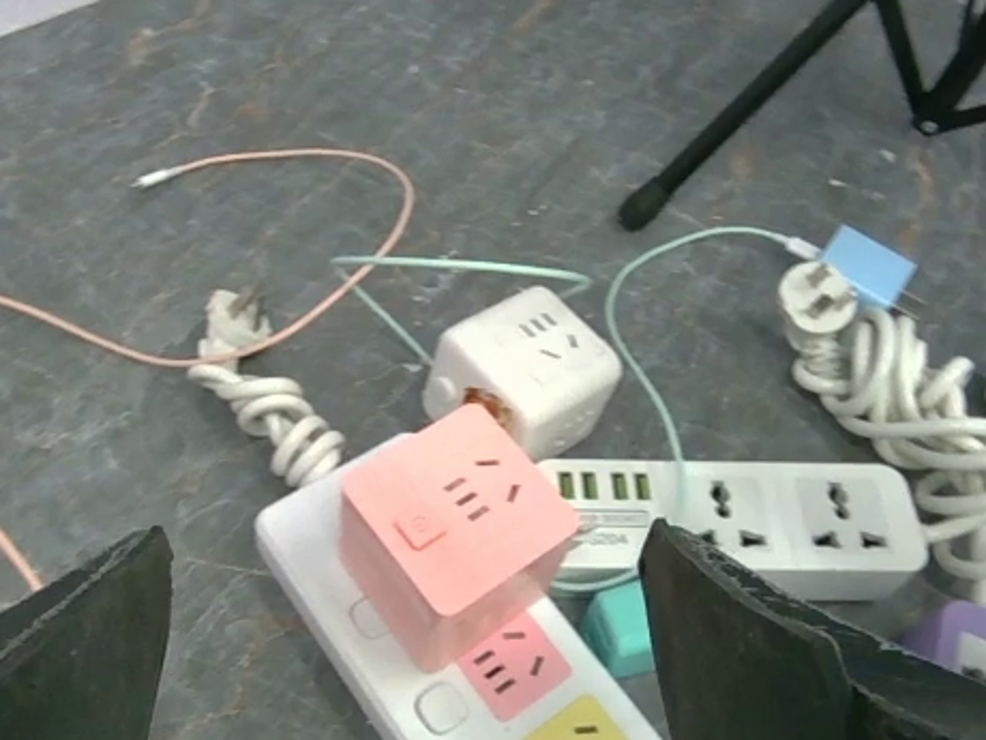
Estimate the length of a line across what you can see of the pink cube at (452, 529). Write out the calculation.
Real size ≈ 7.5 cm
Opposite edges: (365, 593), (537, 468)
Apparent size = √((537 − 365)² + (593 − 468)²) = 213 px
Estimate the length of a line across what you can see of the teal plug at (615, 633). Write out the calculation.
Real size ≈ 3.4 cm
Opposite edges: (608, 589), (623, 675)
Apparent size = √((623 − 608)² + (675 − 589)²) = 87 px
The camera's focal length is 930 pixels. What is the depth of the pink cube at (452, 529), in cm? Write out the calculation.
Depth = focal length × real size ÷ apparent size = 930 × 7.5 ÷ 213 = 32.7 cm
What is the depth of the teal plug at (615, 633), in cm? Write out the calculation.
Depth = focal length × real size ÷ apparent size = 930 × 3.4 ÷ 87 = 36.3 cm
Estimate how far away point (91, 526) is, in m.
0.385
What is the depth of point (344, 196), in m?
0.497
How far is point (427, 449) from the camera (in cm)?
31.3
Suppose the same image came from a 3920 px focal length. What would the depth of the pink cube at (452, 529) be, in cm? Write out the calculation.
Depth = focal length × real size ÷ apparent size = 3920 × 7.5 ÷ 213 = 138.0 cm
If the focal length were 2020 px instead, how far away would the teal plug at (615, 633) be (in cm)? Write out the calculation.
Depth = focal length × real size ÷ apparent size = 2020 × 3.4 ÷ 87 = 78.9 cm
